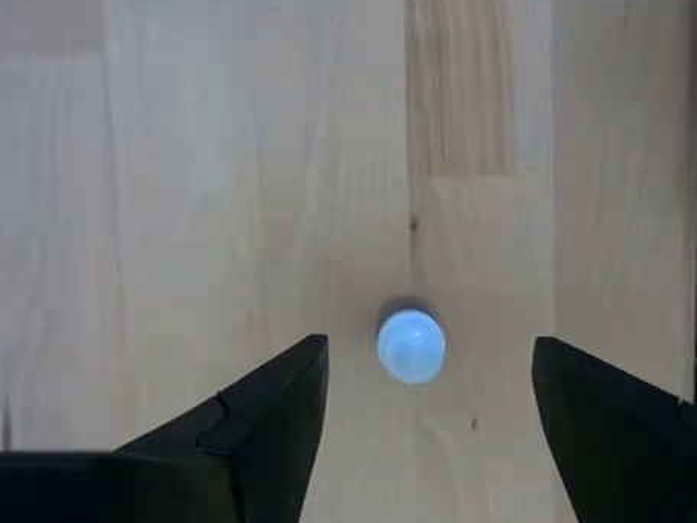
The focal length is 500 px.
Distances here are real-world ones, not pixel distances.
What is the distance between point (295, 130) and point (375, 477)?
0.117 metres

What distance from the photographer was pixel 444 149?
157 millimetres

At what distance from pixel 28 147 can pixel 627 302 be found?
200 mm

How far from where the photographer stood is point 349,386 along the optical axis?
16.3 centimetres

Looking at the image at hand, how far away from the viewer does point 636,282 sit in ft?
0.512

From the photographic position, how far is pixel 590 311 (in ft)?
0.517

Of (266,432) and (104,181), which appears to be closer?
(266,432)

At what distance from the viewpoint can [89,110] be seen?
0.162 m

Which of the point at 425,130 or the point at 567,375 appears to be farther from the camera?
the point at 425,130

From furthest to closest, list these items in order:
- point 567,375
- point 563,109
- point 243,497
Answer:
point 563,109 > point 567,375 > point 243,497

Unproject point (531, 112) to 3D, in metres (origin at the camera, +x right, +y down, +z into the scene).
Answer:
(0.058, -0.047, 0.154)

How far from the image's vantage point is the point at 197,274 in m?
0.164

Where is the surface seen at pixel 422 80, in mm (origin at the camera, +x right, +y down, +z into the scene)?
(24, -57, 156)

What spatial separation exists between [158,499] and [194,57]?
14.7 cm

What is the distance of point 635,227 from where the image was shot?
155mm

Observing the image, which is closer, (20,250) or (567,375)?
(567,375)

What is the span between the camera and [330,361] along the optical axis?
0.163 m

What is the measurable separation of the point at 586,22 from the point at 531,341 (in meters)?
0.103

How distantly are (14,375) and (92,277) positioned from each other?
4.3 cm

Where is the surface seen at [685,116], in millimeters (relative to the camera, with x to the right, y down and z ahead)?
(109, -47, 152)

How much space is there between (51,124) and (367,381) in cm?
13.0

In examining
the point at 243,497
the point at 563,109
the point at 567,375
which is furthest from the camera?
the point at 563,109

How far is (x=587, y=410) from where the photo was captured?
79 millimetres
